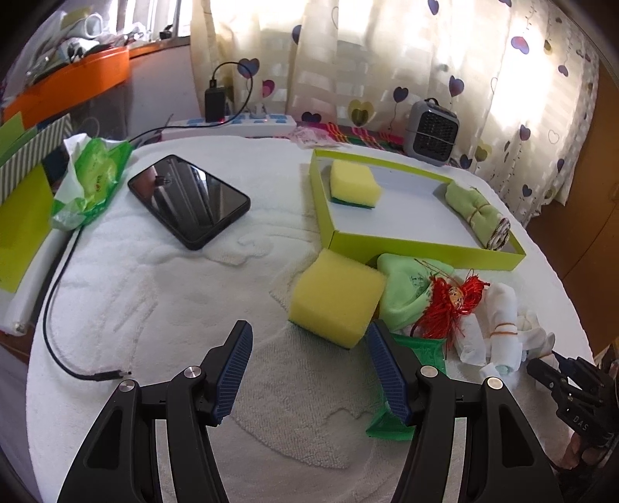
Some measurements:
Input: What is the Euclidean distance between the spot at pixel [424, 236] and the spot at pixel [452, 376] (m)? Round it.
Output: approx 0.15 m
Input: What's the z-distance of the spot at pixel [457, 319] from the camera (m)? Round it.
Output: Roughly 0.16 m from the viewpoint.
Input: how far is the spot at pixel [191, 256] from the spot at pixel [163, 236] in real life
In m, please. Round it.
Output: Roughly 0.04 m.
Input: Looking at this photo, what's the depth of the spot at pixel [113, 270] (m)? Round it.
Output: Approximately 0.16 m.
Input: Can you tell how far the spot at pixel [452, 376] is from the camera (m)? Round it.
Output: Around 0.15 m.
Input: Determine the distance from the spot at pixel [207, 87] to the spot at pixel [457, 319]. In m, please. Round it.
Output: ~0.56 m
